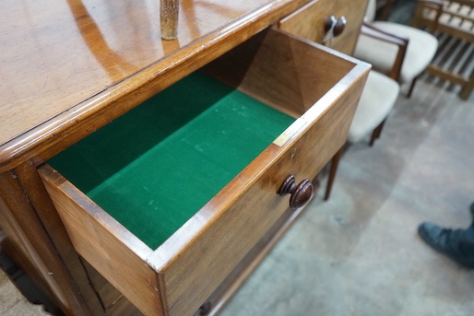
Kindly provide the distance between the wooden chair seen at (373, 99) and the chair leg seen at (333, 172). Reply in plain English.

Approximately 0.35 metres.

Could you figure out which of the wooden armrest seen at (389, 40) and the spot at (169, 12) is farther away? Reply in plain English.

The wooden armrest seen at (389, 40) is deeper.

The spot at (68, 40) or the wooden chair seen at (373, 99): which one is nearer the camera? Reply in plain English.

It's the spot at (68, 40).

